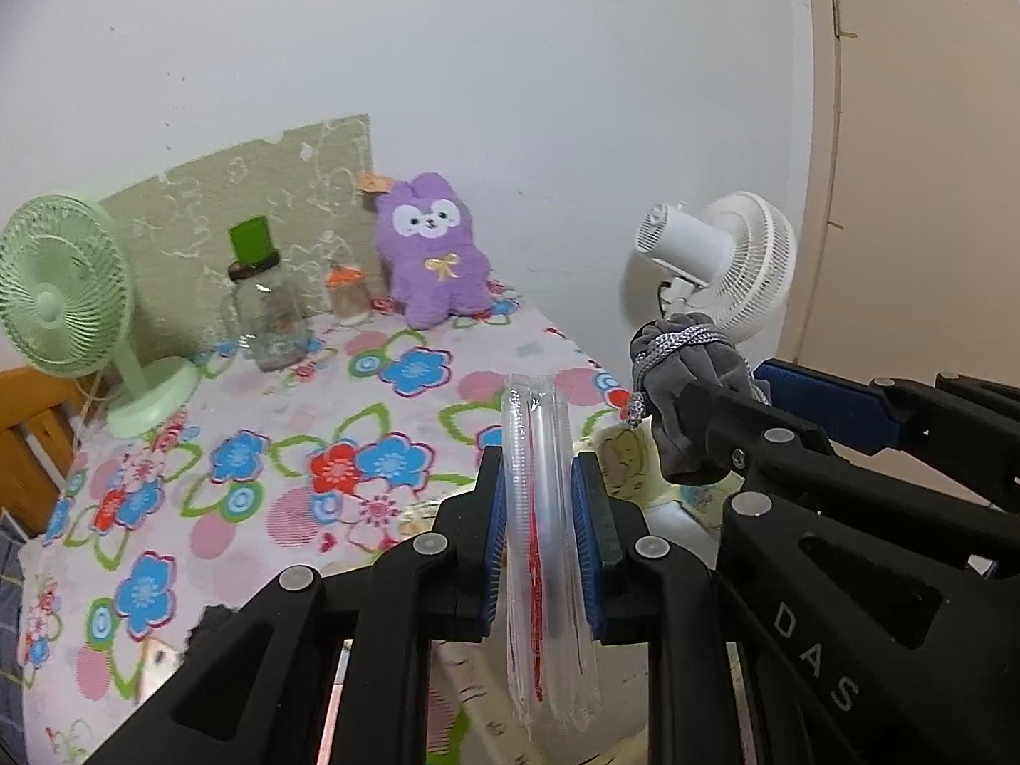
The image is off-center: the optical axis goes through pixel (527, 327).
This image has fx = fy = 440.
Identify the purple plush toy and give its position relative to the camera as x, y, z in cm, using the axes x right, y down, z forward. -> (-13.9, -13.3, 53.6)
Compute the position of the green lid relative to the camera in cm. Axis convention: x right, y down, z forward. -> (-32.5, -12.7, 41.5)
